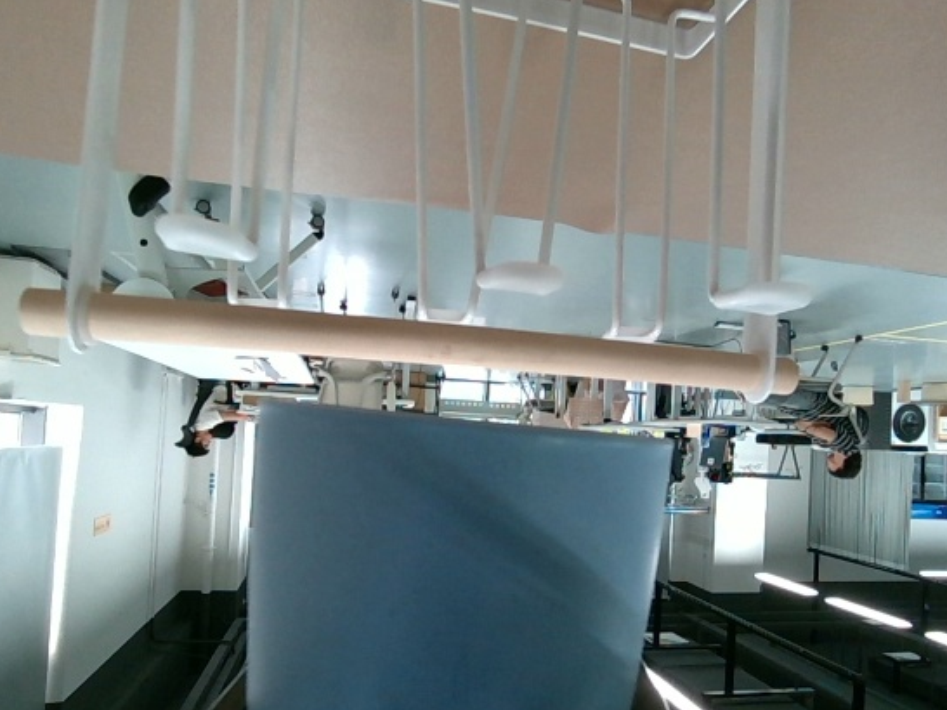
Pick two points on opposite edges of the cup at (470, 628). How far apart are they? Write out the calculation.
Actual size ~ 7.2 cm
Endpoints: (248, 613), (642, 640)
Size in the image = sqrt((642 - 248)**2 + (640 - 613)**2) = 395 px
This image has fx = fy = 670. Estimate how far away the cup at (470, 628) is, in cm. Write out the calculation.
Distance from the camera = focal length * actual size / size in the image = 670 * 7.2 / 395 = 12.2 cm
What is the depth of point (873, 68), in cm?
34.0
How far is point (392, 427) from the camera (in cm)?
10.9
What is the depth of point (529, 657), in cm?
11.8
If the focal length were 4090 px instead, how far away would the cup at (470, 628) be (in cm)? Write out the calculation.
Distance from the camera = focal length * actual size / size in the image = 4090 * 7.2 / 395 = 74.6 cm
